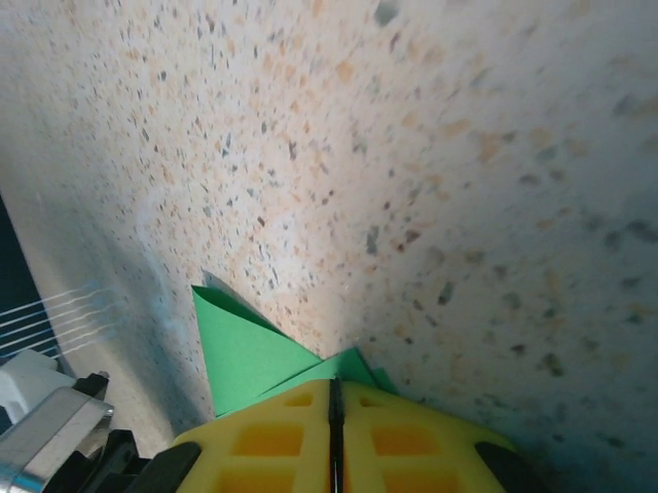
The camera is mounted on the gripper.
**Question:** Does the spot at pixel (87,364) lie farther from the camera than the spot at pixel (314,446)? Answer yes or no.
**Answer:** yes

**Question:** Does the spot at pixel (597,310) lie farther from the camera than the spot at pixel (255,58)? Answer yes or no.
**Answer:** no

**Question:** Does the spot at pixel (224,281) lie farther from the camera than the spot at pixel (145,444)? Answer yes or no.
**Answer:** no

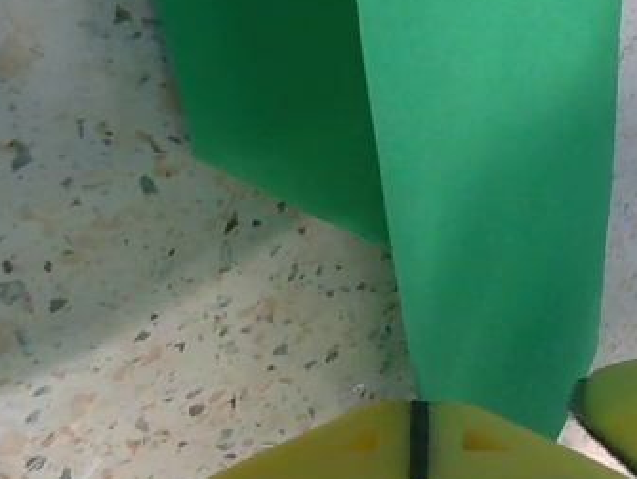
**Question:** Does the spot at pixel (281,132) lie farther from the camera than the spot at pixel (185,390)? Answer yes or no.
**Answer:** no

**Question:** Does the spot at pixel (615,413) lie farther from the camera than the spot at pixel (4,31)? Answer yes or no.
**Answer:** yes

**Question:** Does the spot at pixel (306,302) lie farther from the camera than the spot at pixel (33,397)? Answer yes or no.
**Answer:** yes

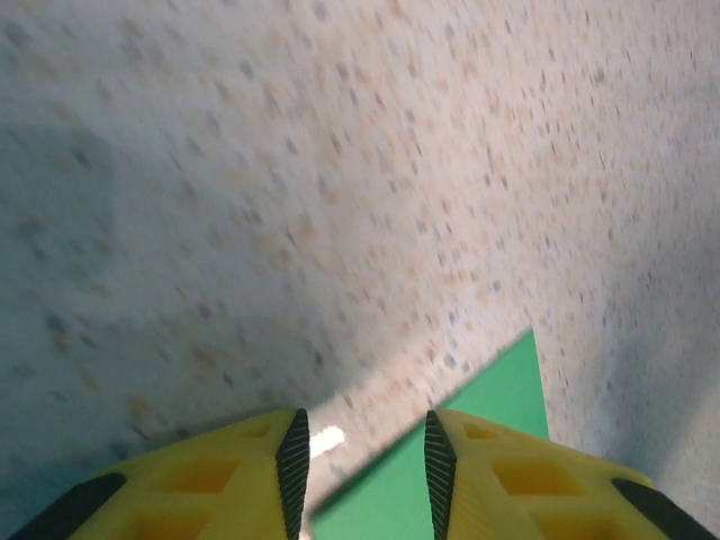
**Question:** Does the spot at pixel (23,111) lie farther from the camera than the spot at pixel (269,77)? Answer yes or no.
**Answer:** no

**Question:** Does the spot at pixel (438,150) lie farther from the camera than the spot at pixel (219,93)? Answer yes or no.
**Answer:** yes

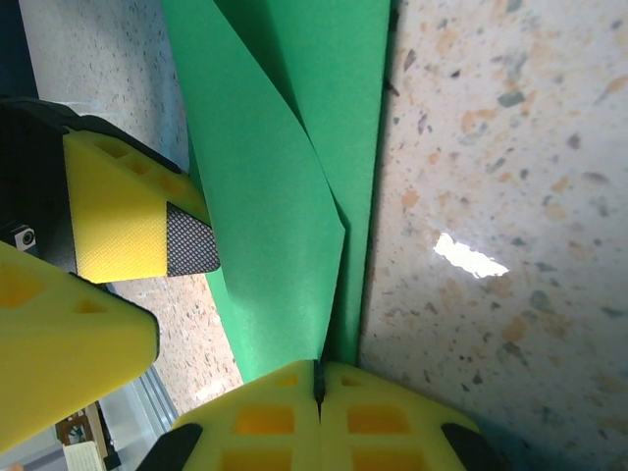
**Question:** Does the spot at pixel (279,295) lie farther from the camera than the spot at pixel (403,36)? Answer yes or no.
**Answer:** yes

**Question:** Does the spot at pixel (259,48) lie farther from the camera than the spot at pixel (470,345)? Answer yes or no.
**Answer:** yes

